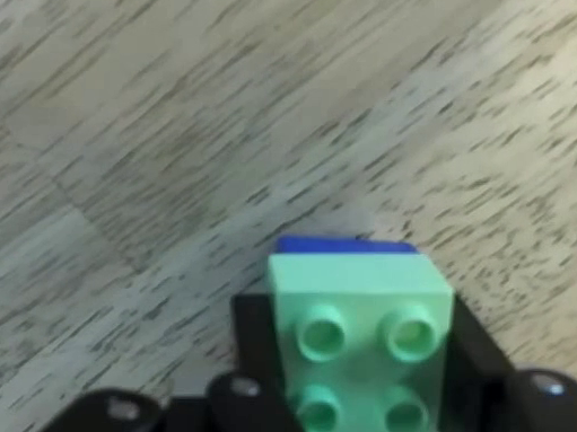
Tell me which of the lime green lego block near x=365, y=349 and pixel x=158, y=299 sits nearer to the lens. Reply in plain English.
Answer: I'd say the lime green lego block near x=365, y=349.
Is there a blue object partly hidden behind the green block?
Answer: Yes, there is.
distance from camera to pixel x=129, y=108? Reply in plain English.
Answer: The depth is 173 millimetres.
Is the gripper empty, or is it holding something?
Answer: It is holding something.
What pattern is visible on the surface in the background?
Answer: The surface has a pale wood-grain pattern with short, dark diagonal streaks.
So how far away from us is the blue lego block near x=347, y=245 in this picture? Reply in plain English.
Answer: That's 182 millimetres.
